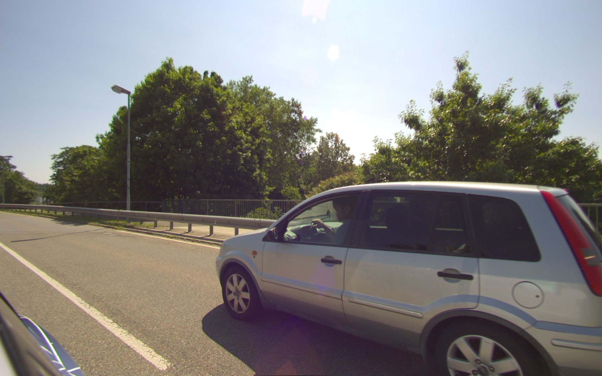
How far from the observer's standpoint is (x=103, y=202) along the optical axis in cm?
3011

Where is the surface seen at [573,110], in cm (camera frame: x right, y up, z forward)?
(1076, 289, 1214)

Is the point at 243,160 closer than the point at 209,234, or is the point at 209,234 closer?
the point at 209,234

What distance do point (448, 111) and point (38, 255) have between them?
518 inches

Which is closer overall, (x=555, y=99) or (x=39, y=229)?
(x=555, y=99)

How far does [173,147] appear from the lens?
20231mm

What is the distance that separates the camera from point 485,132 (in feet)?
34.1

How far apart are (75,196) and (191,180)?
21.4 metres

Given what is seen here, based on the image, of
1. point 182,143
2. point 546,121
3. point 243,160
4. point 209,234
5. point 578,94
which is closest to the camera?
point 209,234

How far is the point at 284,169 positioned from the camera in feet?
127

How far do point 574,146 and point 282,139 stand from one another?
101ft

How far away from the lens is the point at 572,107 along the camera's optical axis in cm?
1210

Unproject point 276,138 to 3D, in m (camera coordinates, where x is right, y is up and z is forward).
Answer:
(-2.44, 5.83, 38.66)

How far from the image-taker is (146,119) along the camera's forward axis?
872 inches

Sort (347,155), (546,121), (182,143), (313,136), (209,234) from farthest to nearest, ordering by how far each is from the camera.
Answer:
(347,155) → (313,136) → (182,143) → (546,121) → (209,234)

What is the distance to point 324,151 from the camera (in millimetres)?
51124

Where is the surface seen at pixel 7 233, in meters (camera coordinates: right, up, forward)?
(-11.99, -1.87, 12.98)

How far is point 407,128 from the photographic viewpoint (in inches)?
487

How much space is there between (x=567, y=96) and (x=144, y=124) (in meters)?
23.4

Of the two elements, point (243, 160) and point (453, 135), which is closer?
point (453, 135)

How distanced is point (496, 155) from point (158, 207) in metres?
21.7

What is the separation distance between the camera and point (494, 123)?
9930 millimetres

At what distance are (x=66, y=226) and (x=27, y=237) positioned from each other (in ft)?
14.4
